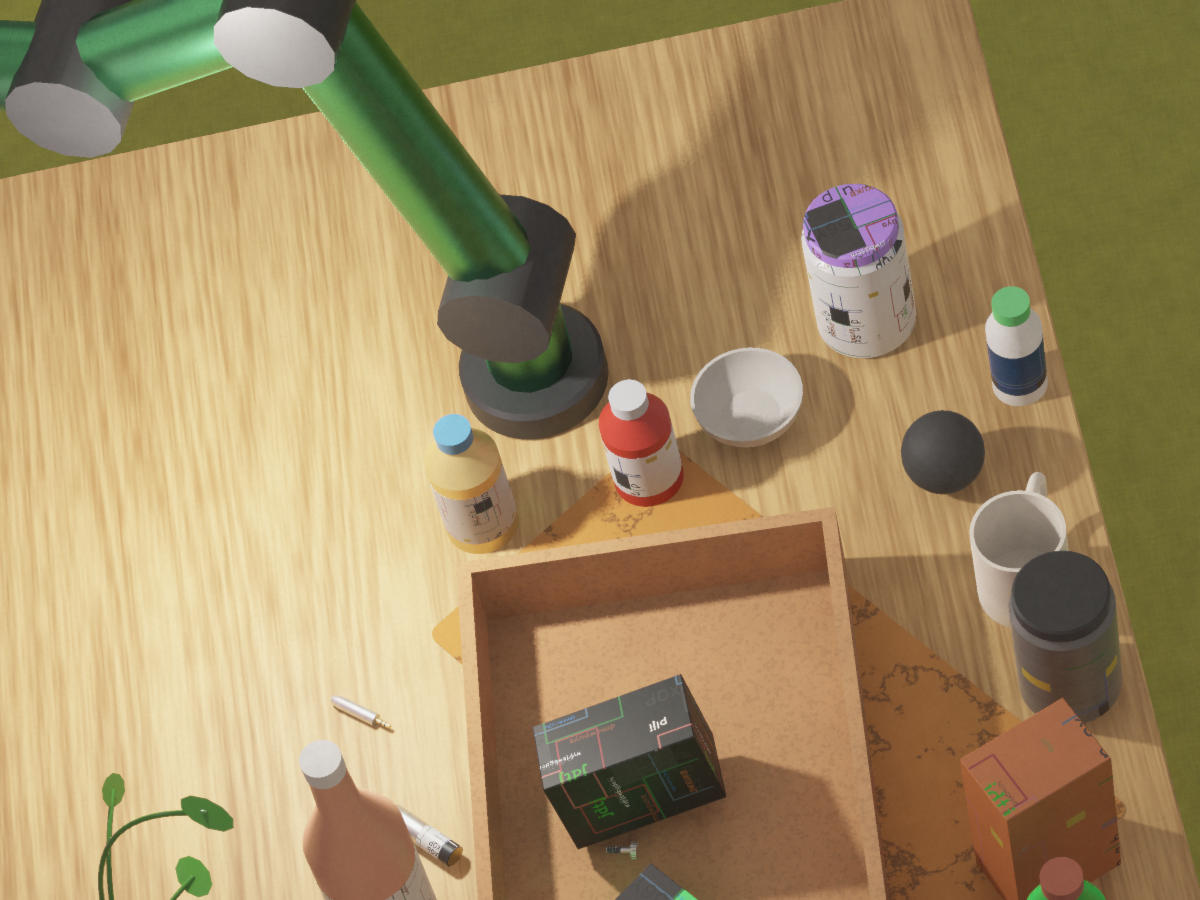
(1) Estimate the distance between the camera and the battery at (431, 839). In feet, please.
Solution: 9.9
(2) What's the camera depth reading for the mug at (1012, 541) in feet?
Solution: 10.1
(3) what is distance of the box at (1041, 801) to the camera
In feet, please.
Solution: 9.2
(4) Now find how far the box at (1041, 801) is from the spot at pixel (668, 551). In feet, please.
Solution: 1.4
(5) How far is the spot at pixel (473, 701) from me, looking through this camera in feet?
Solution: 9.9
